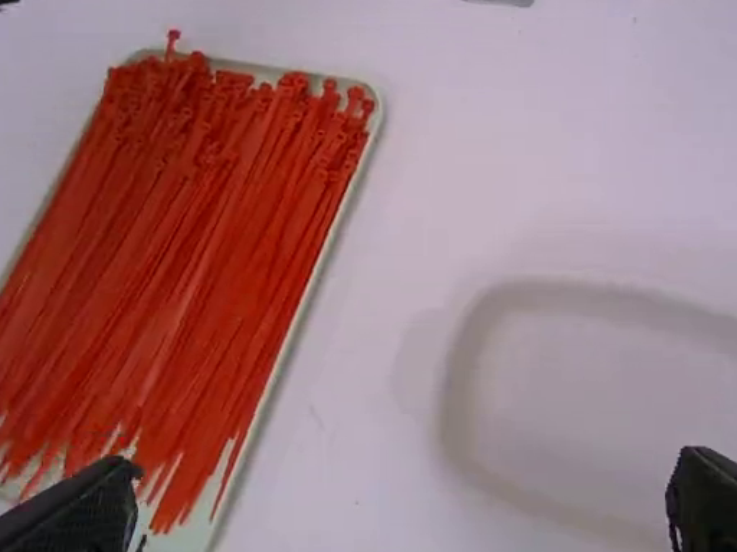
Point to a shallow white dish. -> (x=615, y=400)
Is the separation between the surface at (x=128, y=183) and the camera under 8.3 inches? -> no
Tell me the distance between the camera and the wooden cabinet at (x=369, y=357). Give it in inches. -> I'd need a view that shows the wooden cabinet, and this one doesn't.
